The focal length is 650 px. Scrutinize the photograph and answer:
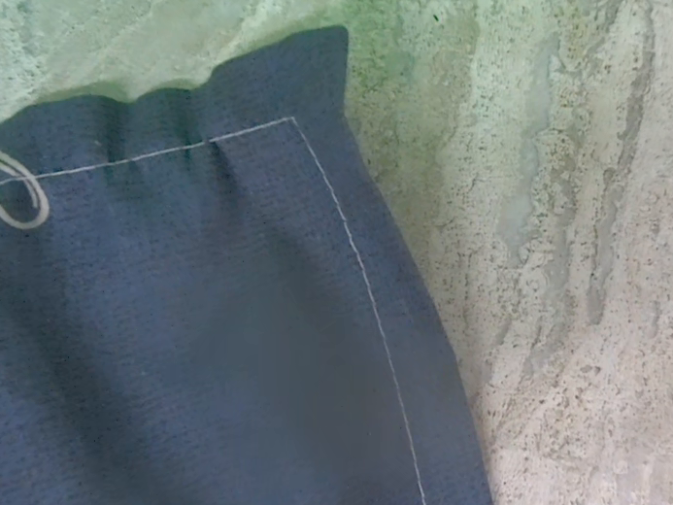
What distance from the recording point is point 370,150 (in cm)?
19.8

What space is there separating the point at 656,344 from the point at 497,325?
47 mm

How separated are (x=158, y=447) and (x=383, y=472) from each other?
0.058m

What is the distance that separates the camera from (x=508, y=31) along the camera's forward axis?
19.4 cm

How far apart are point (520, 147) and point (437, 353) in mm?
61

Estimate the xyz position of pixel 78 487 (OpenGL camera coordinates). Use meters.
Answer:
(-0.060, -0.054, -0.196)

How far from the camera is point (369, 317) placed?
18.9 cm

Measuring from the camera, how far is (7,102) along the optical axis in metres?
0.219

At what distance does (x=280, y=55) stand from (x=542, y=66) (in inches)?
2.99

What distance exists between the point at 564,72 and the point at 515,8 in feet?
0.081

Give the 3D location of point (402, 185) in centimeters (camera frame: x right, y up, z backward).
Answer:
(2.0, 1.8, -19.4)

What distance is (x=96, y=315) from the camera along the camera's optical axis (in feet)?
0.667

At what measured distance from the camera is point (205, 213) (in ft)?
0.650

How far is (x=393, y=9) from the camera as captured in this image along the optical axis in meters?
0.202

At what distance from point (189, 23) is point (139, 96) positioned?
24 millimetres

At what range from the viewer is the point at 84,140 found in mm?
207

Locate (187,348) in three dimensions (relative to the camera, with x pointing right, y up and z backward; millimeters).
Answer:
(-36, -23, -197)

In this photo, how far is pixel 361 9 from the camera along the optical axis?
0.204 meters
